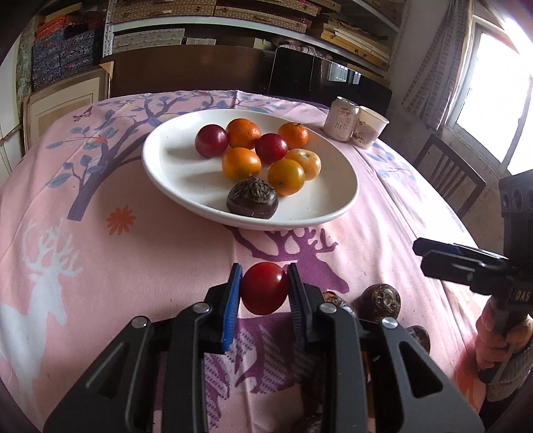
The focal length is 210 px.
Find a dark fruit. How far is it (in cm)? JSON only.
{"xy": [252, 197], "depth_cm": 16.1}
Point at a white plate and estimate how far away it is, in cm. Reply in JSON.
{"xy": [191, 179], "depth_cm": 20.2}
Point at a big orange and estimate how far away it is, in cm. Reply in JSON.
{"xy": [243, 133], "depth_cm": 23.4}
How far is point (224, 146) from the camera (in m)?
0.23
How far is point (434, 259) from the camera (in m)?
0.10
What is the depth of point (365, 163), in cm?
34.5
